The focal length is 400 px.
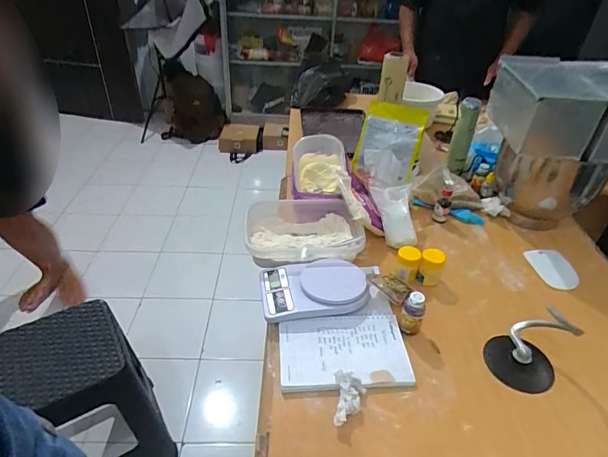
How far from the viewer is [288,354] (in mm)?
665

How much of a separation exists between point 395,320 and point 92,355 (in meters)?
0.72

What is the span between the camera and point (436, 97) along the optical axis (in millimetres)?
1328

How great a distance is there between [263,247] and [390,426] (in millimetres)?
437

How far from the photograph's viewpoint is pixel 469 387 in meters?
0.64

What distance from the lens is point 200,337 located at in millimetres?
1575

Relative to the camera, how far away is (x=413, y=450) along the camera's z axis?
0.56 m

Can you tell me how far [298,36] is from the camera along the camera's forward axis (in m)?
2.65

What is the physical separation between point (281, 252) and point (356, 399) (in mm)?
315

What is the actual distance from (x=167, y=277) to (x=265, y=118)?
1.32 metres

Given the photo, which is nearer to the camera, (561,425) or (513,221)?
(561,425)

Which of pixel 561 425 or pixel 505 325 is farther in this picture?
pixel 505 325

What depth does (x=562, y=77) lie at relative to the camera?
88.2 centimetres

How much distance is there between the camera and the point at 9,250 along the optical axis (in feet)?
5.72

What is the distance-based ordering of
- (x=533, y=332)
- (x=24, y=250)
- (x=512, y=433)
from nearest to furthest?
(x=512, y=433) < (x=533, y=332) < (x=24, y=250)

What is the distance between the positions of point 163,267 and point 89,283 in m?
0.36

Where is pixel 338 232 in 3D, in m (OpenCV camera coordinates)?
(0.080, 0.009, 0.930)

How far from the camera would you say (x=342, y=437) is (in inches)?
22.47

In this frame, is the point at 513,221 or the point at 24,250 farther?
the point at 24,250

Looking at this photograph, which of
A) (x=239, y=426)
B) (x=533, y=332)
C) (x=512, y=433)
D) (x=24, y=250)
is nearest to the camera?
(x=512, y=433)

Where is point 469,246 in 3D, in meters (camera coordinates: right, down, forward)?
(0.381, 0.042, 0.930)

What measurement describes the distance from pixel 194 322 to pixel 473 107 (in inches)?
49.75

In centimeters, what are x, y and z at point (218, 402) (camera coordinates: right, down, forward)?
(-29.3, 59.5, 138.1)
